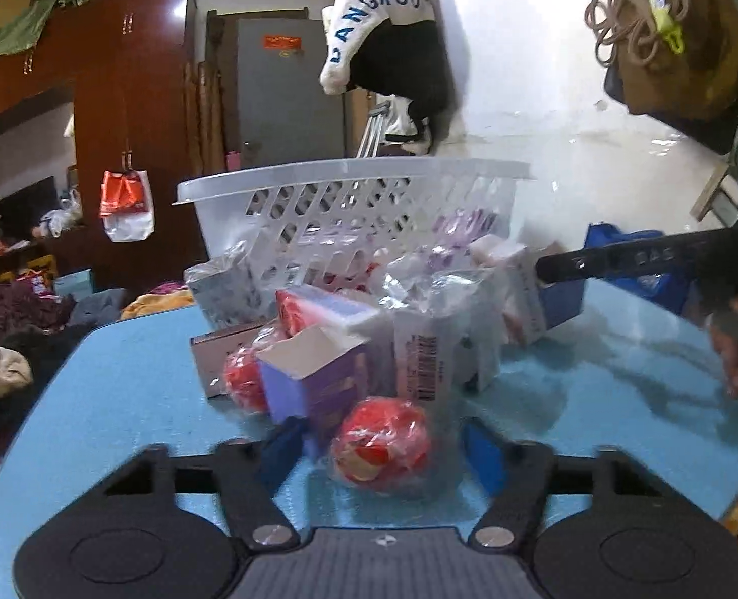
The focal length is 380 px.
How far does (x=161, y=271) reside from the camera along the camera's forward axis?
84.58 inches

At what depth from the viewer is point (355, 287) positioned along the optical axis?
284mm

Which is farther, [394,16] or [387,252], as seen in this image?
[394,16]

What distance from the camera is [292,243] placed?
251 millimetres

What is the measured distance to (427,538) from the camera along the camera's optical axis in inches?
2.24

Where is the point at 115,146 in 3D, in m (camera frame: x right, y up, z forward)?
(-1.552, 0.985, 1.790)

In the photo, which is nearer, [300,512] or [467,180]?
[300,512]

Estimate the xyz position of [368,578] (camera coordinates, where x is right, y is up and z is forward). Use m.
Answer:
(0.000, -0.044, 0.048)

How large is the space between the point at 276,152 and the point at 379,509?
2.681m

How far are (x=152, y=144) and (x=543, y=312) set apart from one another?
2396mm

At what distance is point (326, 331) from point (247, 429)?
0.239ft

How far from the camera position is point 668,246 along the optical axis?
0.474 feet

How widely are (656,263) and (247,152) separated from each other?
2.658 meters

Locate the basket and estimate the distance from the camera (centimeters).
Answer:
[352, 182], 24.4 centimeters

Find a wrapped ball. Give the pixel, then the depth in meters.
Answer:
(382, 447), 0.121 meters

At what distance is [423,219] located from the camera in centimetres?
27.7

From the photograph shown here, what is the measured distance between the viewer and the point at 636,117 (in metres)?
0.588

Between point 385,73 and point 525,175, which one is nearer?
point 525,175

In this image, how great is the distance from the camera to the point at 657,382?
193 millimetres
